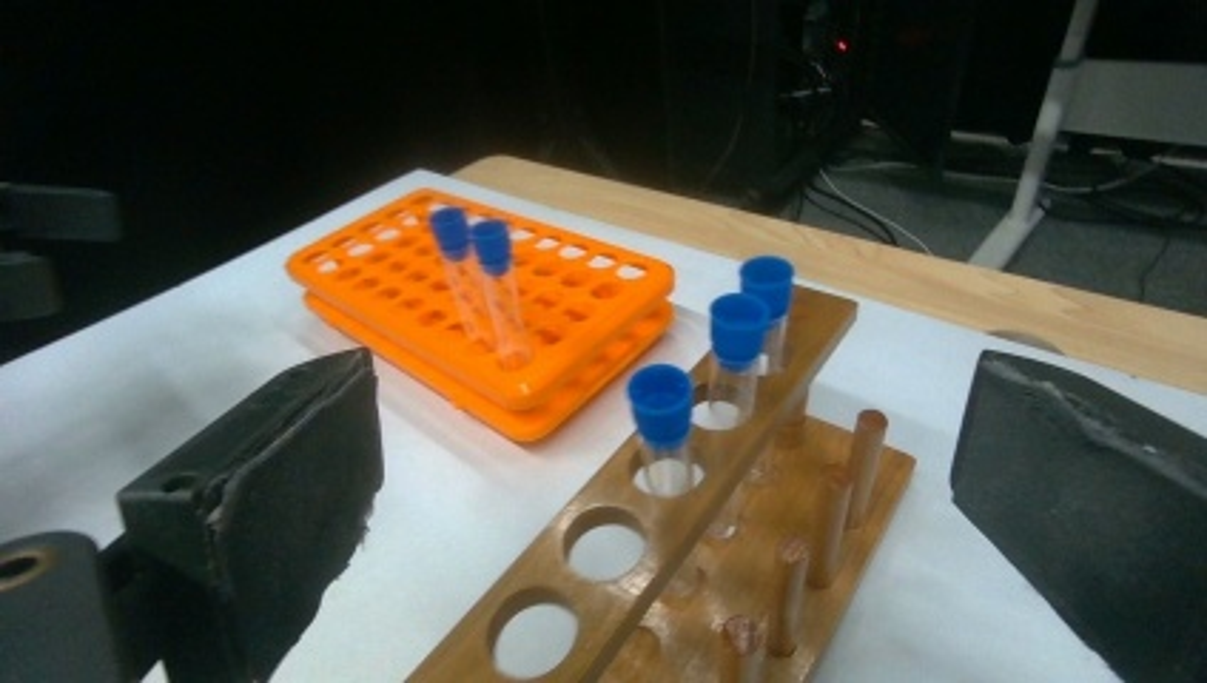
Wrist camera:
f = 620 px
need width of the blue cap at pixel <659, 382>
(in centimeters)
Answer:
1.5 centimetres
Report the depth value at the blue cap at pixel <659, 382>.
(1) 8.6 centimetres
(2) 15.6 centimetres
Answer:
(2)
